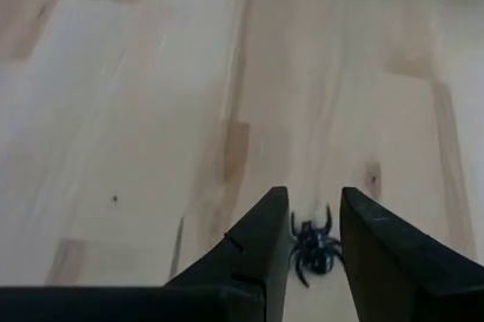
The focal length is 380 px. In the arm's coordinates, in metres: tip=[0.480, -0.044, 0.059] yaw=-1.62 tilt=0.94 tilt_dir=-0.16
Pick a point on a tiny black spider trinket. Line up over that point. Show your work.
Tiny black spider trinket: at (316, 247)
Going straight down, the gripper lands at: (289, 260)
Gap right in the image: about 0.012 m
Gap up in the image: about 0.006 m
Image right, in the arm's axes = (cos(yaw), sin(yaw)) = (cos(-1.62), sin(-1.62)) = (-0.049, -0.999)
Image up, in the arm's axes = (-sin(yaw), cos(yaw)) = (0.999, -0.049)
Move = gap right * image right + gap up * image up = 0.012 * (-0.049, -0.999) + 0.006 * (0.999, -0.049) = (0.005, -0.012) m
New position = tip + move = (0.480, -0.044) + (0.005, -0.012) = (0.485, -0.056) m
Length of the move = sqrt(0.005^2 + (-0.012)^2) = 0.013 m
Already lined up (within 0.02 m)? 0.013 < 0.02, so yes
